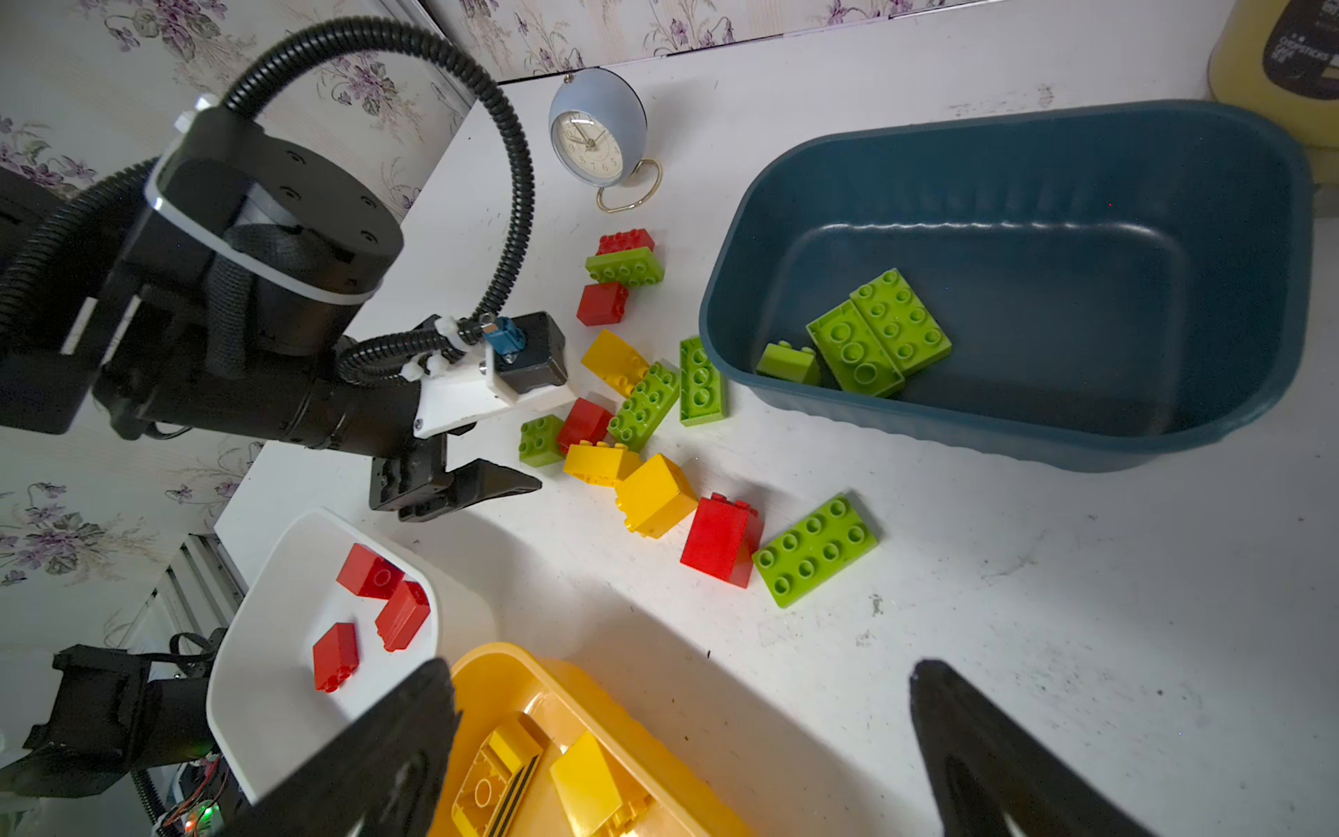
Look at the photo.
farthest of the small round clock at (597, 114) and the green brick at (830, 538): small round clock
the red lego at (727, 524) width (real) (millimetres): 40
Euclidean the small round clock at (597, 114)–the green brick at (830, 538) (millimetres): 368
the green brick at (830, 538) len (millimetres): 62
